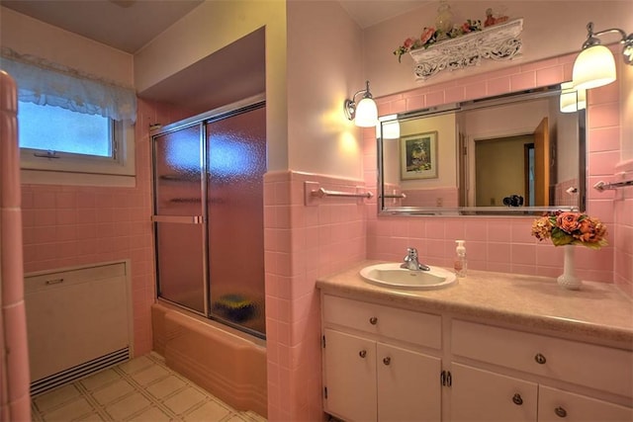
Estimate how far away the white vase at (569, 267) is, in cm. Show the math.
Endpoints: (563, 245), (572, 290)
True span ≈ 19.2 cm
Span in pixels = √((572 - 563)² + (290 - 245)²) = 46 px
Focal length ≈ 280 px
Depth = focal length · true span / span in pixels = 280 · 19.2 / 46 = 116.9 cm
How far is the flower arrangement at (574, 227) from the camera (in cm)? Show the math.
Endpoints: (531, 227), (606, 230)
True span ≈ 30.6 cm
Span in pixels = √((606 - 531)² + (230 - 227)²) = 75 px
Depth = focal length · true span / span in pixels = 280 · 30.6 / 75 = 114.2 cm
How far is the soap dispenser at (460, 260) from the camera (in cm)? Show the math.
Endpoints: (460, 239), (460, 276)
True span ≈ 19.0 cm
Span in pixels = 276 - 239 = 37 px
Depth = focal length · true span / span in pixels = 280 · 19.0 / 37 = 143.8 cm
